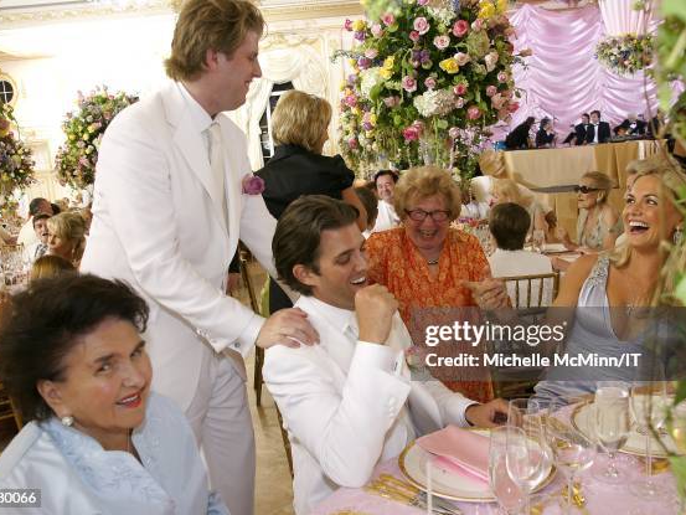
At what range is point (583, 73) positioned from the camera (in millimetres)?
12513

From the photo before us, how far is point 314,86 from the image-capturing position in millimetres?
12460

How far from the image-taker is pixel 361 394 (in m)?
1.36

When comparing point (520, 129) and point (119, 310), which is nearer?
point (119, 310)

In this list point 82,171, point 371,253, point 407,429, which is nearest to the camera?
point 407,429

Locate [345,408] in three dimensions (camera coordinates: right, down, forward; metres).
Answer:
(0.01, 0.33, 1.38)

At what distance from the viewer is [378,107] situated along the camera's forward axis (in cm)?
295

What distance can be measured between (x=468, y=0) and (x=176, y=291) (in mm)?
1850

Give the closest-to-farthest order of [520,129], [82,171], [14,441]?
1. [14,441]
2. [82,171]
3. [520,129]

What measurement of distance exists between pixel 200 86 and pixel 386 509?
135cm

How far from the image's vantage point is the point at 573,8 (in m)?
11.9

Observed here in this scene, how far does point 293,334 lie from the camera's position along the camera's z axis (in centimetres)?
155

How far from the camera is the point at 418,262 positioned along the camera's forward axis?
2686 millimetres

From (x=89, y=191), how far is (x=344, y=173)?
3.25 meters

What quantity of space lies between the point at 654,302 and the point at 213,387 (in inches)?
70.6

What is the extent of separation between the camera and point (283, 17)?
12061 mm

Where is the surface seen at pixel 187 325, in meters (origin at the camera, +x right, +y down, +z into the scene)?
(-0.49, 0.22, 1.99)

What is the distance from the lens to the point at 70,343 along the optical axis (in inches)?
48.3

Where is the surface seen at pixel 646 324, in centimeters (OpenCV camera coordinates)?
(99, 22, 206)

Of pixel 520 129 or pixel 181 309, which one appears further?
pixel 520 129

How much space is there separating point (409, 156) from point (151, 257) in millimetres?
1683

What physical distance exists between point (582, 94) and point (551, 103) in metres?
0.66

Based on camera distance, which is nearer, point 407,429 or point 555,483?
point 555,483
